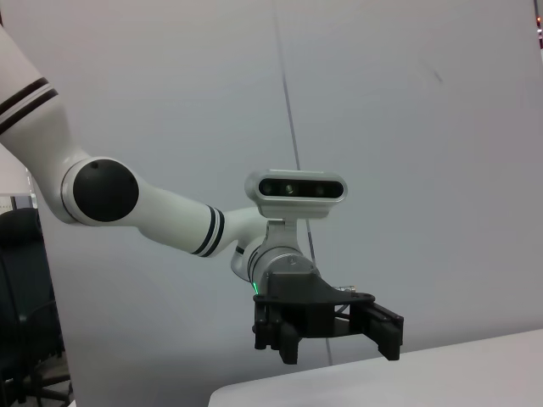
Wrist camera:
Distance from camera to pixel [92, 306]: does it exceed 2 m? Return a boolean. False
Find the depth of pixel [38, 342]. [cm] 282.0 cm
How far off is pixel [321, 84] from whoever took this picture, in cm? 83.9 cm
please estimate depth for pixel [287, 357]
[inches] 16.7 in
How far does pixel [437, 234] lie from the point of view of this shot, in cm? 86.4 cm
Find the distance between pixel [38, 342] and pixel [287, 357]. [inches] 110.2 in
